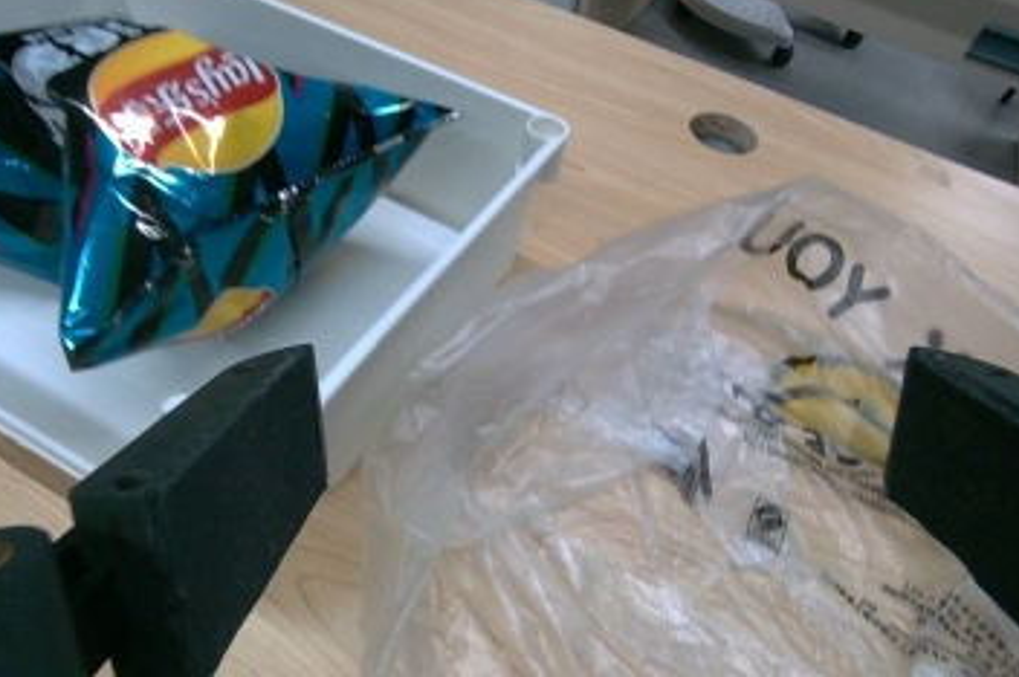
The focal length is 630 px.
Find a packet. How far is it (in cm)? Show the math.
Position in the image: (233, 157)
Opposite edges: (56, 197), (426, 102)
Span in pixels = √((426 - 56)² + (197 - 102)²) = 382 px
Real span ≈ 13.5 cm
Distance from the camera = focal length × real span / span in pixels = 630 × 13.5 / 382 = 22.3 cm
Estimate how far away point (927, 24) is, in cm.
120.4
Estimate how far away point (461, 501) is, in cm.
23.8
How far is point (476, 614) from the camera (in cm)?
21.7
